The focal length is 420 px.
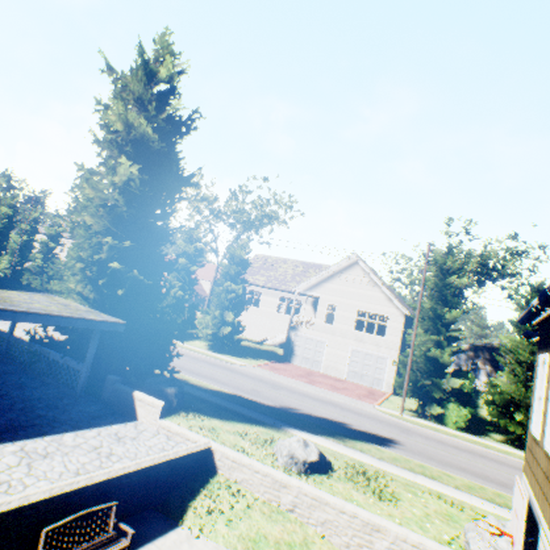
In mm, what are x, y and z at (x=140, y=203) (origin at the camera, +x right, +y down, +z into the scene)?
(-5507, -2930, 16432)

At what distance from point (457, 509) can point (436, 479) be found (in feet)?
7.15

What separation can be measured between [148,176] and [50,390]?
345 inches

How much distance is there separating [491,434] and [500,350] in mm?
6062

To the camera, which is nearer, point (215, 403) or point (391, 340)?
point (215, 403)

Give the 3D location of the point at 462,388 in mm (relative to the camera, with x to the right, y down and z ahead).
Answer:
(12209, 7346, 30140)

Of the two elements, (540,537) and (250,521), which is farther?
(250,521)

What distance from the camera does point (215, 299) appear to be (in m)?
38.6

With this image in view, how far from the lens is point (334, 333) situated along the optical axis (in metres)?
40.1

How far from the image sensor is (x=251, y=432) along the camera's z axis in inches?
669

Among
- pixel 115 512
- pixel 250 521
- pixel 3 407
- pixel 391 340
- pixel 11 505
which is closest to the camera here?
pixel 11 505

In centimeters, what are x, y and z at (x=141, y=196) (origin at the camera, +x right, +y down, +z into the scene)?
(-527, -309, 1586)

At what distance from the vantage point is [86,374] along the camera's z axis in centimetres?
1540

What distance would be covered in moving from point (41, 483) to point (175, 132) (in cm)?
1324

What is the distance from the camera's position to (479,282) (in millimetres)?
55959

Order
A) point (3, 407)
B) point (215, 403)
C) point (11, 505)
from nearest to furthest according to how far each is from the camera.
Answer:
point (11, 505) < point (3, 407) < point (215, 403)

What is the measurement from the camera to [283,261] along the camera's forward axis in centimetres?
5387

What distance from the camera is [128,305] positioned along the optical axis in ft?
59.4

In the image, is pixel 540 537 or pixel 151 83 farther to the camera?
pixel 151 83

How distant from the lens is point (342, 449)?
17.7 metres

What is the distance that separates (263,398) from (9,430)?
587 inches

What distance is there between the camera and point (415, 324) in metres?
30.7

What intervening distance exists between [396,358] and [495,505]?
22039 mm
